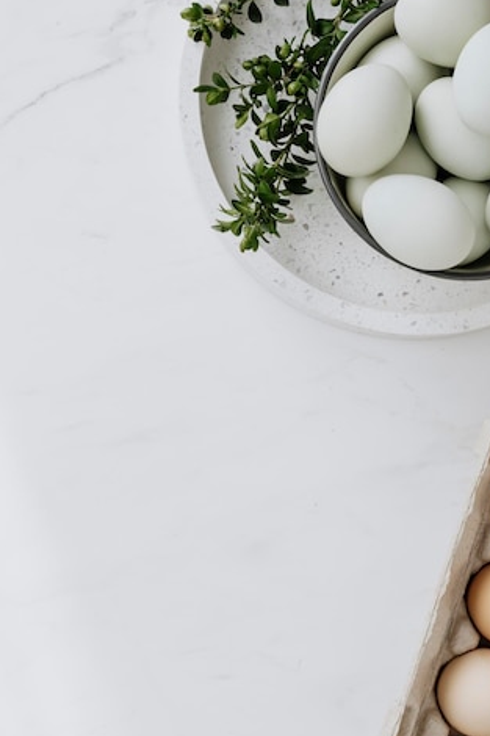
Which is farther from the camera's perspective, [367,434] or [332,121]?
[367,434]

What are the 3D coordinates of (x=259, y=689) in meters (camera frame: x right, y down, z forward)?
(0.01, 0.27, 0.96)

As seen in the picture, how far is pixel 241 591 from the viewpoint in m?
0.96

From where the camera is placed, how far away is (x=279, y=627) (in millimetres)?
957

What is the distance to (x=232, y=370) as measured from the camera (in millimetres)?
956

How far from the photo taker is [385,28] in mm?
828

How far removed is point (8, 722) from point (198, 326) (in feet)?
1.23

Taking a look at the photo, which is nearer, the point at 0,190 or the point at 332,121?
the point at 332,121

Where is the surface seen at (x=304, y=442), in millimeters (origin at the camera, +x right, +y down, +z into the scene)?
(50, 62, 953)

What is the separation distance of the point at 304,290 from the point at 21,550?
329 mm

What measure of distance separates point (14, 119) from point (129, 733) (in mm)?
527

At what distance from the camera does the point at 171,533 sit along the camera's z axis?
96 cm

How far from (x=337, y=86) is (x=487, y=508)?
0.32 meters

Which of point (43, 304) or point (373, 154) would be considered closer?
point (373, 154)

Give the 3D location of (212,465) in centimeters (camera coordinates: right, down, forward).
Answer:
(-3, 8, 96)

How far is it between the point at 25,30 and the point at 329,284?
328 millimetres

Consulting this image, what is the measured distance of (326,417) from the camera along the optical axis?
0.95 meters

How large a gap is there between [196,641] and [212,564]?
67 millimetres

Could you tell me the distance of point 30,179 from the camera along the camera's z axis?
0.96 metres

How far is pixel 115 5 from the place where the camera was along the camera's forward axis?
940 millimetres

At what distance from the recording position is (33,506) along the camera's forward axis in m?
0.97
